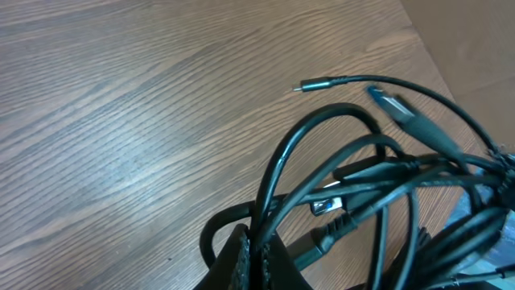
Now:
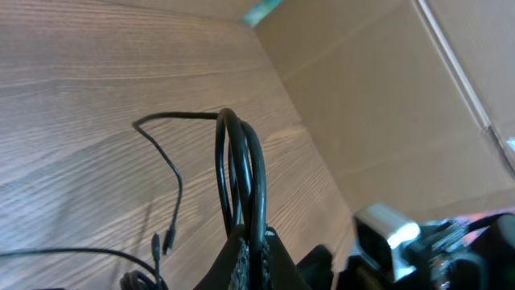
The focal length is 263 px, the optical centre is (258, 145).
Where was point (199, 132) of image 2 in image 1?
[292, 41]
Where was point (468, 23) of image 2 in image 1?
out of view
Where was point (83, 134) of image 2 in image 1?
[178, 46]
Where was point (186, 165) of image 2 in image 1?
[280, 77]
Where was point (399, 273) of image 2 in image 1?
out of view
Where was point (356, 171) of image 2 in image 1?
[489, 84]
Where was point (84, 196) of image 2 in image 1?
[188, 107]
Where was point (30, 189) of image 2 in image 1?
[143, 99]
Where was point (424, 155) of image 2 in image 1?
out of view
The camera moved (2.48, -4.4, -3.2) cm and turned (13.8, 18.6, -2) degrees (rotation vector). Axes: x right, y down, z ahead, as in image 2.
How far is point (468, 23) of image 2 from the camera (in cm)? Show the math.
In image 1: out of view, so can't triangulate
Depth ~ 63.2 cm
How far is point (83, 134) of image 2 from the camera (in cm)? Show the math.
In image 1: (178, 46)
Lens distortion: small
With the camera's turn undone = (178, 46) rotated by (-13.8, -18.6, 2) degrees = (83, 99)
Shift in y = 99 - 134 = -35 px
Pixels from centre = 99 - 145 = -46 px
Depth = (focal length * move down - pixels from centre * move ahead) / shift = (263 * (-4.4) - (-46) * (-3.2)) / (-35) = (-1157.2 - 147.2) / (-35) = -1304.4 / (-35) = 37.3 cm
